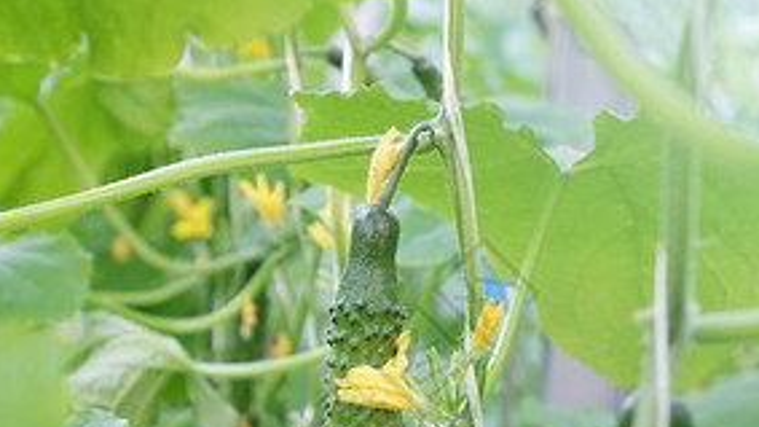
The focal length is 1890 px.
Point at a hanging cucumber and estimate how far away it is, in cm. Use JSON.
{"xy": [352, 420], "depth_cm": 53.3}
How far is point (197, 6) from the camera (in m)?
0.673
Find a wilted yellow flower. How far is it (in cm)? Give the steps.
Position in the image: (382, 382)
Edges: (339, 398), (403, 377)
Size in the image = sqrt((403 - 339)^2 + (398 - 377)^2) = 67 px
Physical size: about 1.9 cm
Distance = focal length * physical size / size in the image = 1890 * 1.9 / 67 = 53.6 cm
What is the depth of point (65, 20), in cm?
69.5
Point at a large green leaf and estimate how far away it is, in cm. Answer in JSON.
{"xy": [591, 221], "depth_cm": 69.6}
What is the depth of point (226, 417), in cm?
85.3
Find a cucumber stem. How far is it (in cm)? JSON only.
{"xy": [92, 200], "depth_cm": 56.8}
